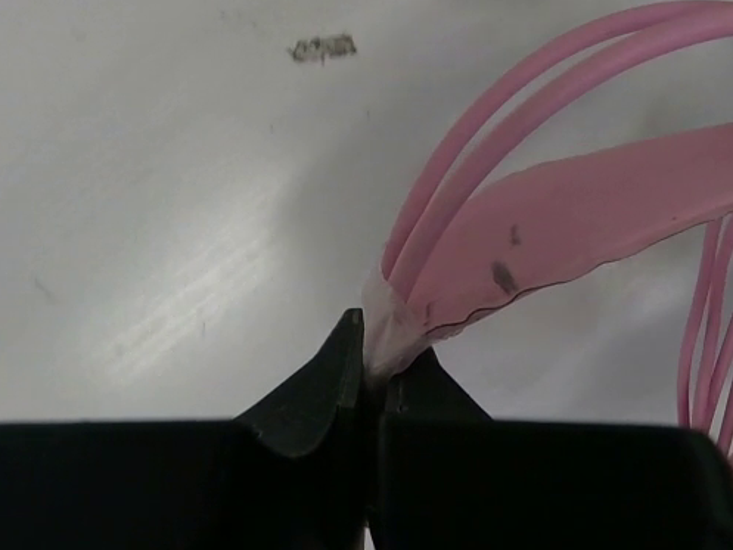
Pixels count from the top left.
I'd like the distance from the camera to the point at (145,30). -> 265 mm.
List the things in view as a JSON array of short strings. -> ["dark gripper jaws", "pink cord-like strands", "wide flat pink piece", "pale grey surface", "dark scuff marks"]
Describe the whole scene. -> Two dark gripper jaws at the bottom of the view pinch the pale end of a pink item made of cord-like strands and a wide flat piece. The surface behind it is pale grey and slightly shiny, with a few dark scuff marks. More thin pink strands are visible at the right edge.
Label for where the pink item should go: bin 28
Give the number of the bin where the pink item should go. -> The pink item should go in bin 28.
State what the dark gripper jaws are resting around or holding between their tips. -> The whitish, wrapped-looking end of a pink item with strands is between the tips of the dark jaws.
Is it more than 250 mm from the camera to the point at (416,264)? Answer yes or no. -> No.
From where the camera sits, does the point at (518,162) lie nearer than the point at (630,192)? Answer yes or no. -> No.
